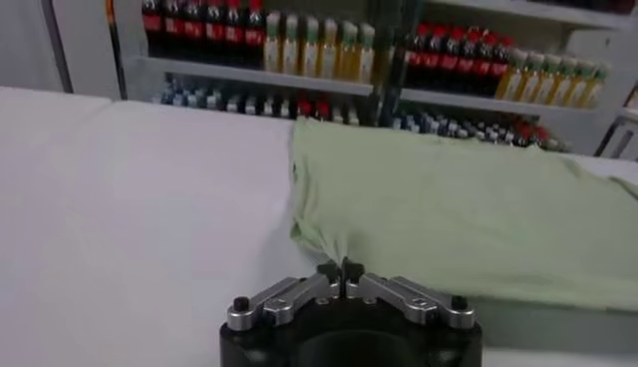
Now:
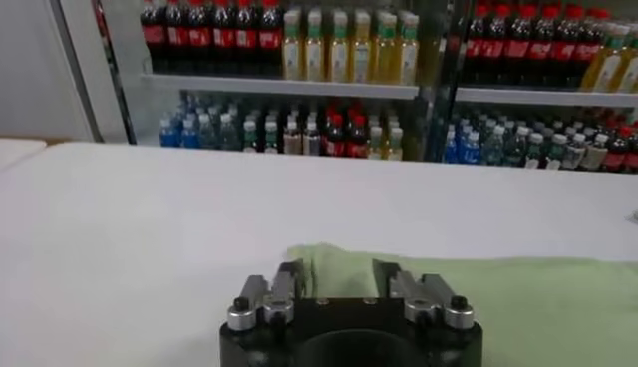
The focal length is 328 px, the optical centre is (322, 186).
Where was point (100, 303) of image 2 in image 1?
[190, 176]
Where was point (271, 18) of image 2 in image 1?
[256, 19]
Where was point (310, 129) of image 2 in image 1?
[283, 114]
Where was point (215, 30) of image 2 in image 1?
[208, 24]
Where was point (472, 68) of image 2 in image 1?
[414, 74]
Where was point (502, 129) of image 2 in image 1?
[437, 125]
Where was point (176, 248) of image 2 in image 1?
[222, 158]
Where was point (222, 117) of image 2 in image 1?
[208, 99]
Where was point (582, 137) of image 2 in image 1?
[496, 135]
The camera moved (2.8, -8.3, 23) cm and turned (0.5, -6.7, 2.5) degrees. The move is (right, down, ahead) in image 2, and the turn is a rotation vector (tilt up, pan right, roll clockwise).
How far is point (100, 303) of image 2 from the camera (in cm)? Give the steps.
In image 1: (190, 176)
Lens distortion: small
With the camera's turn undone = (190, 176) rotated by (-0.5, 6.7, -2.5) degrees = (233, 184)
Disparity in x = 233 - 100 = 133 px
Pixels from centre = 233 - 322 = -89 px
Depth = (focal length × move right - pixels from centre × move ahead) / disparity = (328 × 2.8 - (-89) × 23) / 133 = (918.4 - (-2047)) / 133 = 2965.4 / 133 = 22.3 cm
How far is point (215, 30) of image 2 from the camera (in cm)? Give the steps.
In image 1: (208, 24)
Lens distortion: small
With the camera's turn undone = (208, 24) rotated by (-0.5, 6.7, -2.5) degrees = (243, 37)
Disparity in x = 243 - 215 = 28 px
Pixels from centre = 243 - 322 = -79 px
Depth = (focal length × move right - pixels from centre × move ahead) / disparity = (328 × 2.8 - (-79) × 23) / 28 = (918.4 - (-1817)) / 28 = 2735.4 / 28 = 97.7 cm
